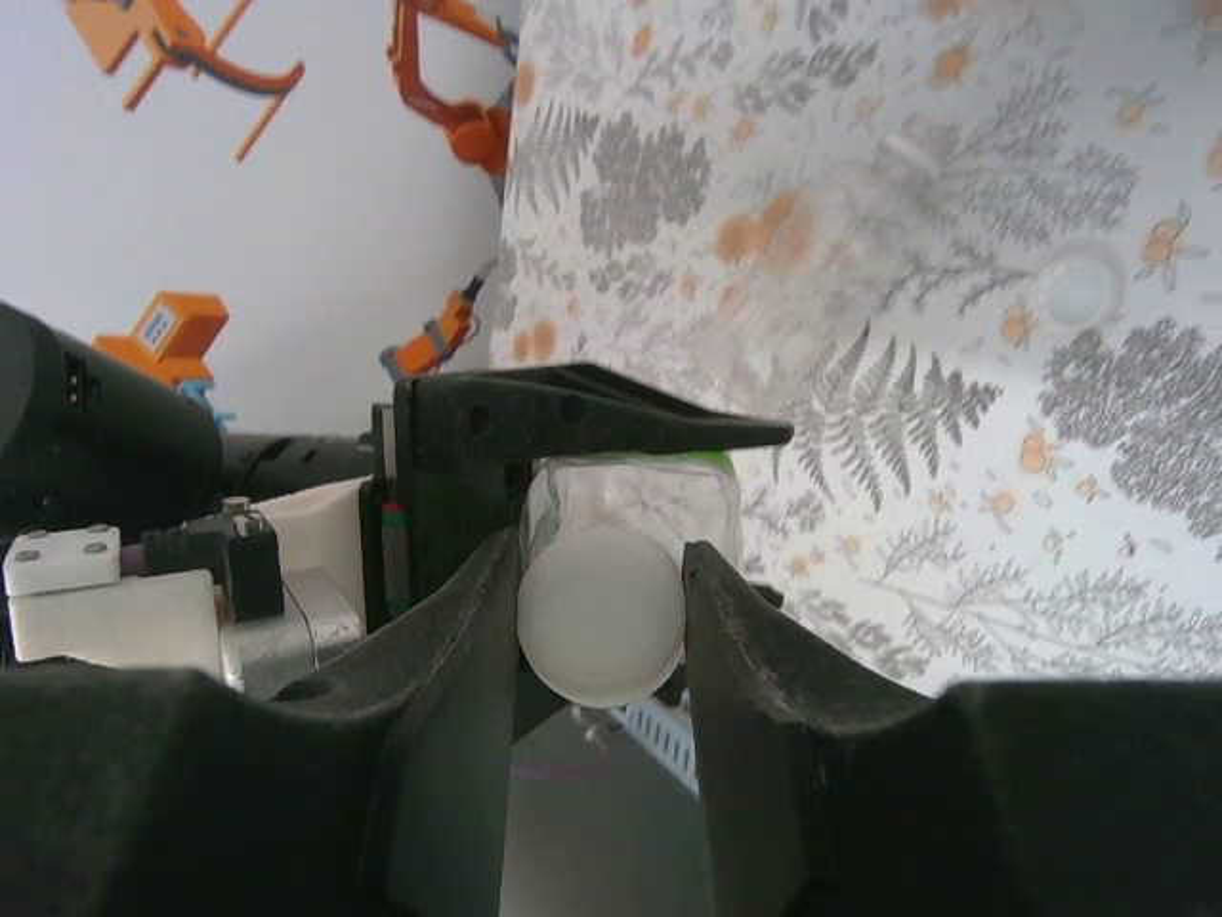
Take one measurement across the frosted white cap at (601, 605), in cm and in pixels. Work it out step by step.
Actual size ≈ 3.3 cm
Opposite edges: (601, 526), (601, 707)
Size in pixels = 707 − 526 = 181 px
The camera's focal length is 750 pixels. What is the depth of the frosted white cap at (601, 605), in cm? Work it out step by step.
Distance from the camera = focal length × actual size / size in pixels = 750 × 3.3 / 181 = 13.7 cm
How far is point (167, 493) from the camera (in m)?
0.20
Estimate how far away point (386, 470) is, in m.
0.19
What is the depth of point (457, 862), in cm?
8.2
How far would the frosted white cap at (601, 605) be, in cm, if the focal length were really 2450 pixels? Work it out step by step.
Distance from the camera = focal length × actual size / size in pixels = 2450 × 3.3 / 181 = 44.7 cm
